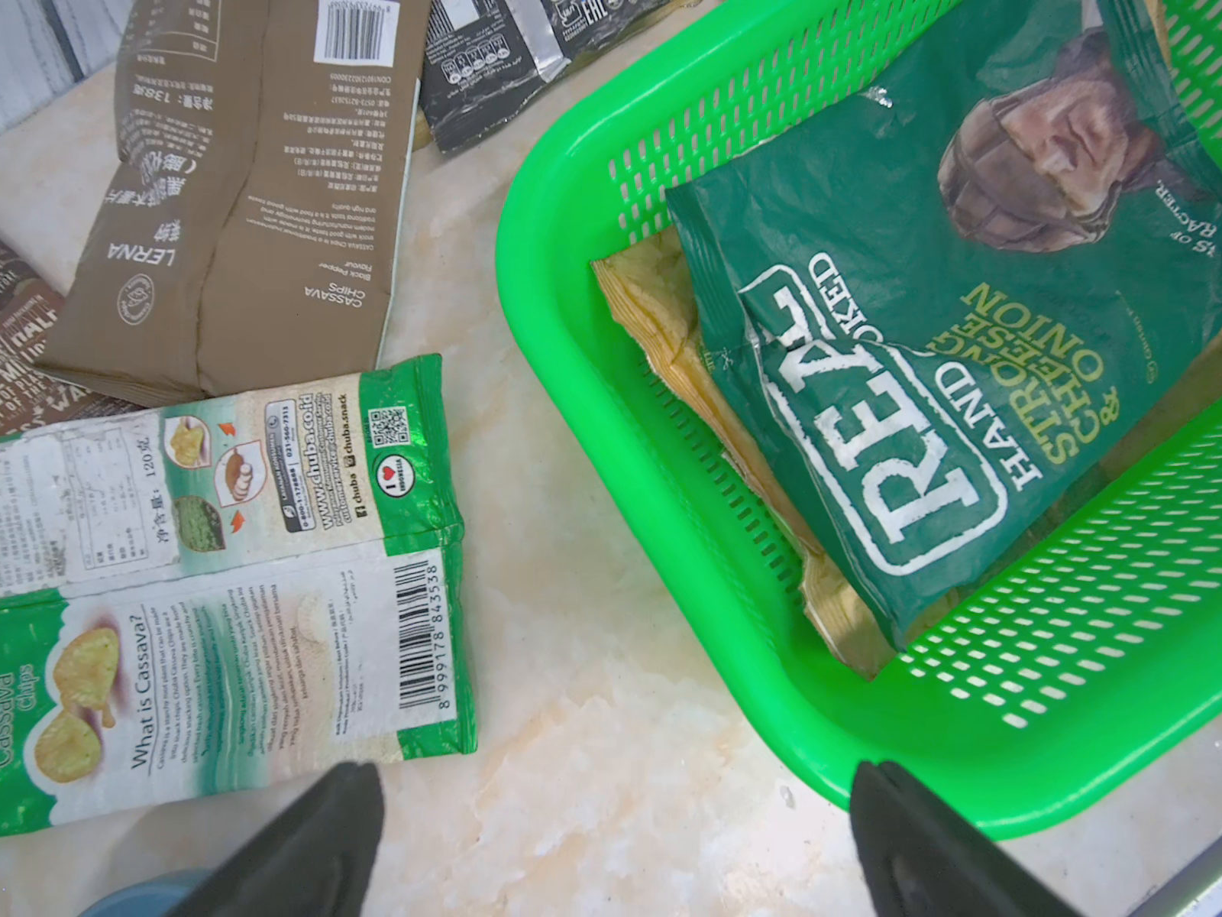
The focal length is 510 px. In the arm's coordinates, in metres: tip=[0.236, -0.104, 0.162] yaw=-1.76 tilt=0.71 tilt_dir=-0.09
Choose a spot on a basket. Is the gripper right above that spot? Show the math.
Basket: at (904, 739)
Where the gripper would land: (622, 674)
Error right in the image ≈ 0.092 m
Error up in the image ≈ -0.010 m
Image right, in the arm's axes = (cos(yaw), sin(yaw)) = (cos(-1.76), sin(-1.76)) = (-0.188, -0.982)
Image up, in the arm's axes = (-sin(yaw), cos(yaw)) = (0.982, -0.188)
Move = error right * image right + error up * image up = 0.092 * (-0.188, -0.982) + (-0.010) * (0.982, -0.188) = (-0.027, -0.088) m
Target = tip + move = (0.236, -0.104) + (-0.027, -0.088) = (0.209, -0.192) m
Distance to move = sqrt((-0.027)^2 + (-0.088)^2) = 0.092 m
Lined up (within 0.02 m)? 0.092 >= 0.02, so no
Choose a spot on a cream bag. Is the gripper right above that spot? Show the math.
Cream bag: at (648, 311)
Where the gripper would land: (622, 674)
Error right in the image ≈ 0.015 m
Error up in the image ≈ 0.146 m
Image right, in the arm's axes = (cos(yaw), sin(yaw)) = (cos(-1.76), sin(-1.76)) = (-0.188, -0.982)
Image up, in the arm's axes = (-sin(yaw), cos(yaw)) = (0.982, -0.188)
Move = error right * image right + error up * image up = 0.015 * (-0.188, -0.982) + 0.146 * (0.982, -0.188) = (0.141, -0.042) m
Target = tip + move = (0.236, -0.104) + (0.141, -0.042) = (0.377, -0.146) m
Distance to move = sqrt(0.141^2 + (-0.042)^2) = 0.147 m
Lined up (within 0.02 m)? 0.147 >= 0.02, so no
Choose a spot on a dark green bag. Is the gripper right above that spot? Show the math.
Dark green bag: at (961, 380)
Where the gripper would land: (622, 674)
Error right in the image ≈ 0.130 m
Error up in the image ≈ 0.105 m
Image right, in the arm's axes = (cos(yaw), sin(yaw)) = (cos(-1.76), sin(-1.76)) = (-0.188, -0.982)
Image up, in the arm's axes = (-sin(yaw), cos(yaw)) = (0.982, -0.188)
Move = error right * image right + error up * image up = 0.130 * (-0.188, -0.982) + 0.105 * (0.982, -0.188) = (0.079, -0.147) m
Target = tip + move = (0.236, -0.104) + (0.079, -0.147) = (0.315, -0.251) m
Distance to move = sqrt(0.079^2 + (-0.147)^2) = 0.167 m
Lined up (within 0.02 m)? 0.167 >= 0.02, so no
